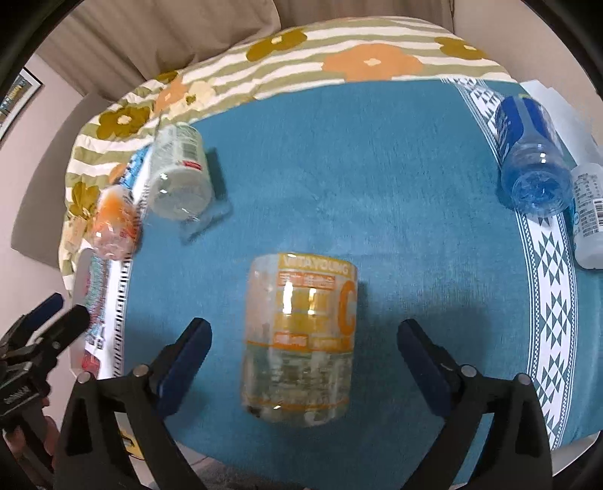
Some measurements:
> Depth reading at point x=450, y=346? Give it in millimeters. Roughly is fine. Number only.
119
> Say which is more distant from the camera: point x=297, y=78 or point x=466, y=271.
point x=297, y=78
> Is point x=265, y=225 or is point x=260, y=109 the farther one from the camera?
point x=260, y=109
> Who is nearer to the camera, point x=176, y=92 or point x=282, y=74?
point x=282, y=74
